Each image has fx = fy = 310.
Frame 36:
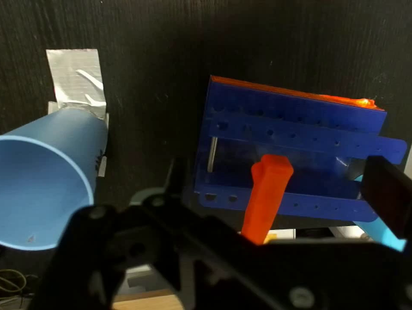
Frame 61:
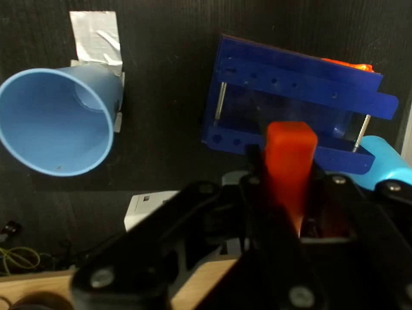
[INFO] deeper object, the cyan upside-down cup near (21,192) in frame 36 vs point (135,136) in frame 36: Point (135,136) in frame 36.
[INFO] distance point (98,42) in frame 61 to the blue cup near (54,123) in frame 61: 4.1 in.
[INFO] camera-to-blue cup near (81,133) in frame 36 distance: 10.5 in.
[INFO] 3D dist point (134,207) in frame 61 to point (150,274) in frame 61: 56.9 in.
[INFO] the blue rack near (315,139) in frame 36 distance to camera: 10.5 in.
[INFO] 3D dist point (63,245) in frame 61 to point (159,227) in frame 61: 70.7 in.
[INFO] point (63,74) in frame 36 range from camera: 12.6 in.
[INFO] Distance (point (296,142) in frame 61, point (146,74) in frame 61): 11.0 in.
